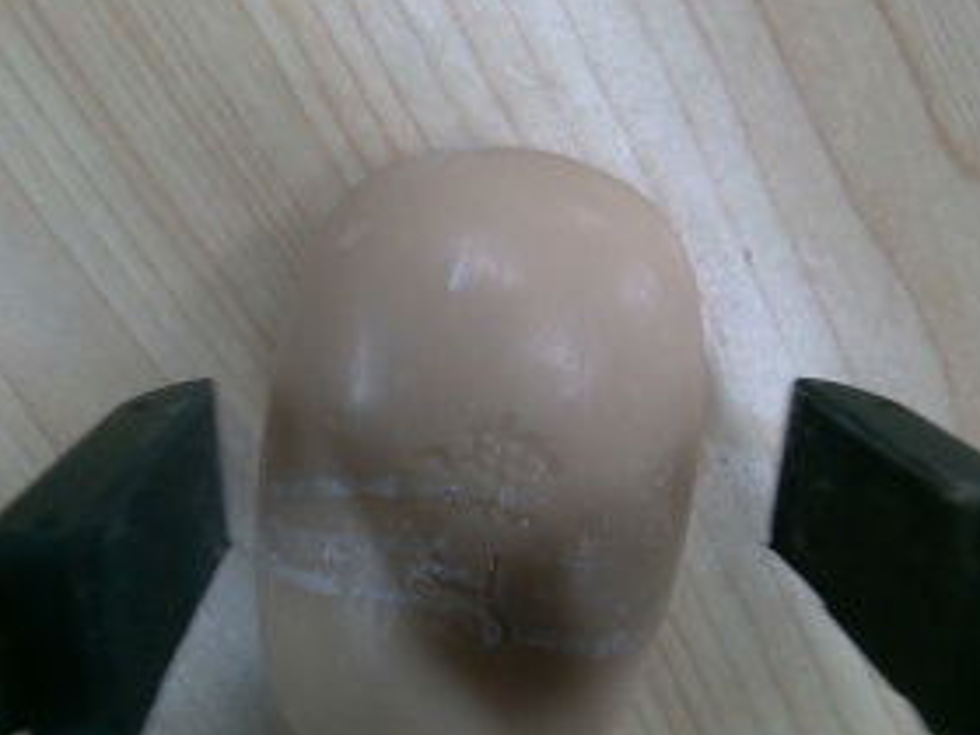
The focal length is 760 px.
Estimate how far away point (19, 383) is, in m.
0.116
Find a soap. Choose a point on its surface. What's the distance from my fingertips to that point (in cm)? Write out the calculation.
Where the fingertips would meet: pixel (517, 446), depth ≈ 11.2 cm
Soap: pixel (488, 425), depth ≈ 7.8 cm
Forward = object depth - fingertip depth = 7.8 - 11.2 = -3.4 cm
Right of the fingertips ≈ -0.6 cm
Down from the fingertips ≈ -0.4 cm
Total distance = √(forward² + right² + down²) = √((-3.4)² + (-0.6)² + (-0.4)²) = 3.5 cm
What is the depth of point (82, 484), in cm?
6.9
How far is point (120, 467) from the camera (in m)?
0.072
